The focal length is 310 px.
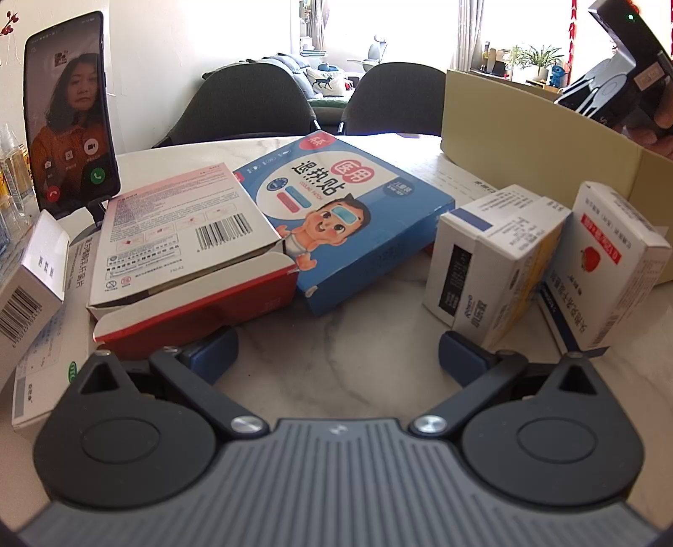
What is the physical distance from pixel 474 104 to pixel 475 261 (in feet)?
0.774

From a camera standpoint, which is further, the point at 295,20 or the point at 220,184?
the point at 295,20

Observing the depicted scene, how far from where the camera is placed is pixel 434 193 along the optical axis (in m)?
0.183

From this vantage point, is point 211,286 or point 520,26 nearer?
point 211,286

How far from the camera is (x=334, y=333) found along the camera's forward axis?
6.33 inches

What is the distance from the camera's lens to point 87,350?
0.098m

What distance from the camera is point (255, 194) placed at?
22.7cm

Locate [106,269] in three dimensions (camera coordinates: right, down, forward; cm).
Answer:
(-11.9, 0.5, 12.8)

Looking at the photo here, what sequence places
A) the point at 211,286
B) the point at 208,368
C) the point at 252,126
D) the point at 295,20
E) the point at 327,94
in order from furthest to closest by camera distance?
the point at 295,20, the point at 327,94, the point at 252,126, the point at 211,286, the point at 208,368

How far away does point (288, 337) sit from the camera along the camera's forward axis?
0.158m

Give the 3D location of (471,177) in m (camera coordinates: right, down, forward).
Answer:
(0.120, -0.074, 0.259)

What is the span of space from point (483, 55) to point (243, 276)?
519.6 cm

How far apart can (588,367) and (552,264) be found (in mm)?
109

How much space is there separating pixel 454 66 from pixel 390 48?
1.001 m

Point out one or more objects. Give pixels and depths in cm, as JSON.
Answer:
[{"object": "blue box", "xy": [349, 215], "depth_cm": 18.4}, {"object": "bench", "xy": [337, 337], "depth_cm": 15.9}, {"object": "white boxes", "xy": [496, 269], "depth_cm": 11.3}]

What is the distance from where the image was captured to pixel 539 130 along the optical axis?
18.2 cm

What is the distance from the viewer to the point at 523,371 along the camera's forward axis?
0.251 ft

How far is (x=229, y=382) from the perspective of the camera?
13.5cm
